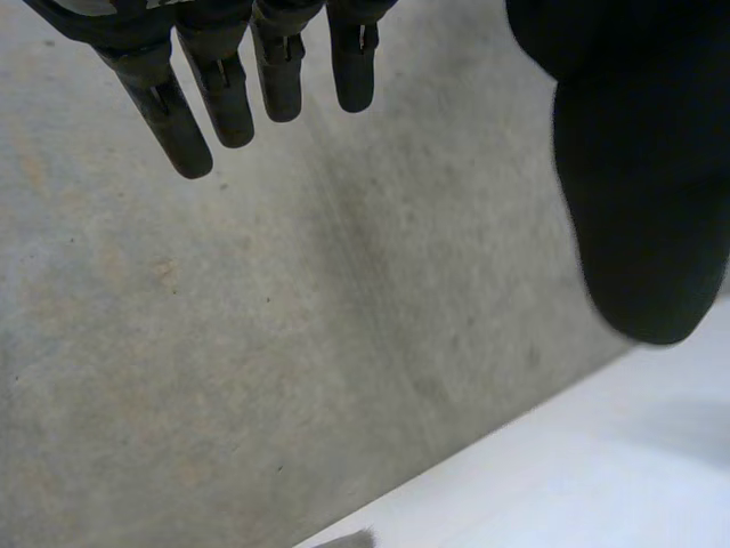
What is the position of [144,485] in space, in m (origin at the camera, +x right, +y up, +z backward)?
(-0.279, -0.261, -0.558)

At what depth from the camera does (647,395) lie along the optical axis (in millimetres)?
586

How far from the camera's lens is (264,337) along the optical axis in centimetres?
61.5

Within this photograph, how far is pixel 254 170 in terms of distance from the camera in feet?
2.09

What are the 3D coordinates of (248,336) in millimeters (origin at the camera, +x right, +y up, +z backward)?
(-161, -80, -610)

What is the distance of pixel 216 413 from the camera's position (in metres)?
0.59

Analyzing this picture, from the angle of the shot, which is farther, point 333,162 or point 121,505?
point 333,162

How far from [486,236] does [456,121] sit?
7.69 inches

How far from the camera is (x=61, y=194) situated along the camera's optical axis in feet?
1.87

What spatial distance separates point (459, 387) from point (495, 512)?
0.22m

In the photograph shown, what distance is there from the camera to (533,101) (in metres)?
0.78

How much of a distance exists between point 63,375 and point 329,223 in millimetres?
393

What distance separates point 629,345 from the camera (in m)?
0.77

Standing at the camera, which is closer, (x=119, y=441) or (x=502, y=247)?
(x=119, y=441)

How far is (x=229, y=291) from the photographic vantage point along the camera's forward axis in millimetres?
611

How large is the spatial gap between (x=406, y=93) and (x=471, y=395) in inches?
19.13

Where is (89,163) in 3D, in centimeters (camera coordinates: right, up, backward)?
(-36.3, 15.0, -58.3)

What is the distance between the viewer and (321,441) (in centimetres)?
61.9

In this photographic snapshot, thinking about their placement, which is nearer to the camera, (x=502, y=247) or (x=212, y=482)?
(x=212, y=482)

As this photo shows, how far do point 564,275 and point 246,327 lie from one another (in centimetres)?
51.9

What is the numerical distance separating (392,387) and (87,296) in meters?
0.43
